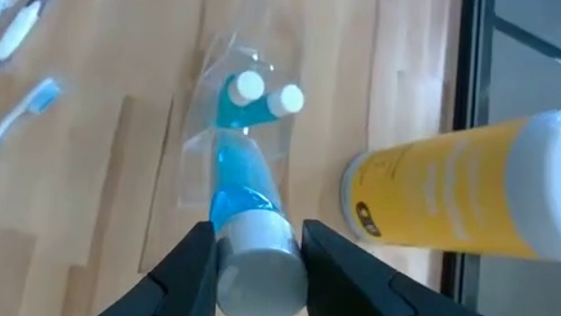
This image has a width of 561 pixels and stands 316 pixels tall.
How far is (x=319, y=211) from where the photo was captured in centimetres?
45.3

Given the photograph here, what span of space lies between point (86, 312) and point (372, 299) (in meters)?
0.332

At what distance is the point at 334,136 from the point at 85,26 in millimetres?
276

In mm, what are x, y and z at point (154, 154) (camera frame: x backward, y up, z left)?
(-374, 3, 116)

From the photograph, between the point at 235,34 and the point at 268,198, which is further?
the point at 235,34

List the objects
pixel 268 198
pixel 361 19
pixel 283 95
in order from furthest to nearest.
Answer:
pixel 361 19
pixel 283 95
pixel 268 198

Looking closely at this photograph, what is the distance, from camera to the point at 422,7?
1.860 feet

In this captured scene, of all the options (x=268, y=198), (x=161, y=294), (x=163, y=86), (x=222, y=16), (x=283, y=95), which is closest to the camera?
(x=161, y=294)

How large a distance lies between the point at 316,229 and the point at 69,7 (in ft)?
1.152

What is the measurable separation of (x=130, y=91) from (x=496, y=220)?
1.019ft

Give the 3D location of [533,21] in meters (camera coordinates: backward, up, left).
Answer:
(-2.141, 0.636, -1.169)

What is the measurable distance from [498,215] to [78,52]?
0.356 meters

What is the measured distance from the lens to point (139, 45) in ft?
1.244

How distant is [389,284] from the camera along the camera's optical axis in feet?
0.242

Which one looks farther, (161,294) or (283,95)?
(283,95)

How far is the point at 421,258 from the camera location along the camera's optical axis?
0.513 metres

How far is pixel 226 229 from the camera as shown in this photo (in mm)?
106

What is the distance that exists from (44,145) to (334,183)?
0.292m

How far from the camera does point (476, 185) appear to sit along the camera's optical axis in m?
0.324

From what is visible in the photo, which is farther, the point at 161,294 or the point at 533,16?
the point at 533,16

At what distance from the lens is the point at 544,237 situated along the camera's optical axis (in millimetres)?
294

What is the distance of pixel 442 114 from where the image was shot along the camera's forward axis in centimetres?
55.9

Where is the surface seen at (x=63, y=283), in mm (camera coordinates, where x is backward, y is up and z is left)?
(-322, -103, 179)
